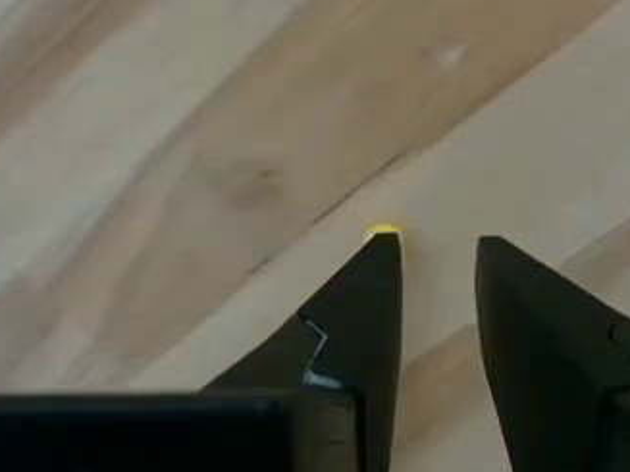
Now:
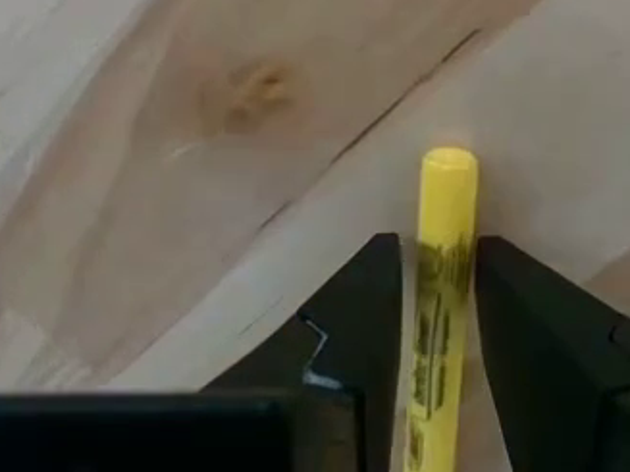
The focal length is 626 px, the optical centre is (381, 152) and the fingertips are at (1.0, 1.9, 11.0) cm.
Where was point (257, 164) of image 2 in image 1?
[252, 229]
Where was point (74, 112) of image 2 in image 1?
[122, 191]
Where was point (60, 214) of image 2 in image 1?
[109, 256]
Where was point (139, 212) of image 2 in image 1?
[165, 258]
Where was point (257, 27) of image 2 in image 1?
[256, 140]
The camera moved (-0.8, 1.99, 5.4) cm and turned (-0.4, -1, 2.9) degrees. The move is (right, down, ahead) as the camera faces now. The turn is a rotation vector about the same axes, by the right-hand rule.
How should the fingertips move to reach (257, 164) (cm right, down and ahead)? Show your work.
In image 1: (252, 229)
Lens distortion: small
With the camera's turn undone = (252, 229) rotated by (0.4, 1, -2.9) degrees = (267, 230)
Parallax in y = 230 - 164 = 66 px
Pixels from centre = 230 - 152 = 78 px
Depth = (focal length × move down - pixels from centre × move ahead) / parallax = (626 × 1.99 - 78 × 5.4) / 66 = (1245.74 - 421.2) / 66 = 824.54 / 66 = 12.5 cm
Right of the camera = (x - centre x) × depth / focal length = (257 - 381) × 12.5 / 626 = -2.5 cm
Down from the camera = (y - centre y) × depth / focal length = (164 - 152) × 12.5 / 626 = 0.2 cm
From the fingertips = (right, down, depth) - fingertips = (-2.5, 0.2, 12.5) - (1.0, 1.9, 11.0) = (-3.5, -1.7, 1.5) cm
Would the fingertips close on that exact spot? no
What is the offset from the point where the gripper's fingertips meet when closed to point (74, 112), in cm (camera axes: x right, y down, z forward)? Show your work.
In image 1: (122, 191)
Lens distortion: small
With the camera's turn undone = (122, 191) rotated by (0.4, 1, -2.9) degrees = (137, 199)
Parallax in y = 199 - 112 = 87 px
Pixels from centre = 199 - 152 = 47 px
Depth = (focal length × move down - pixels from centre × move ahead) / parallax = (626 × 1.99 - 47 × 5.4) / 87 = (1245.74 - 253.8) / 87 = 991.94 / 87 = 11.4 cm
Right of the camera = (x - centre x) × depth / focal length = (74 - 381) × 11.4 / 626 = -5.6 cm
Down from the camera = (y - centre y) × depth / focal length = (112 - 152) × 11.4 / 626 = -0.7 cm
From the fingertips = (right, down, depth) - fingertips = (-5.6, -0.7, 11.4) - (1.0, 1.9, 11.0) = (-6.6, -2.6, 0.4) cm
Would the fingertips close on that exact spot? no
